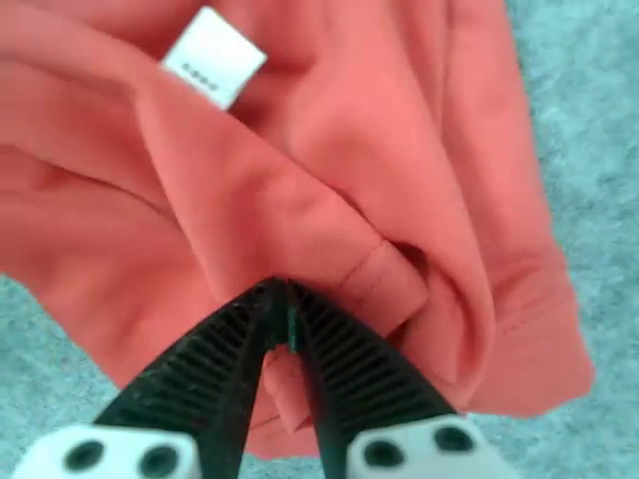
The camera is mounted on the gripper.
viewer distance to the small white label at (213,58) (centimeters) ... 10.9
estimated depth of the point at (252,58) (centimeters) ... 10.9
the point at (623,372) minus the point at (41,105) depth (centimeters) ... 5.0
closer one (the point at (551,71), the point at (343,374)) ... point at (343,374)
the point at (593,257) z distance from camera (centimeters) ... 14.5
the point at (14,464) depth (from camera) (centimeters) ... 20.7
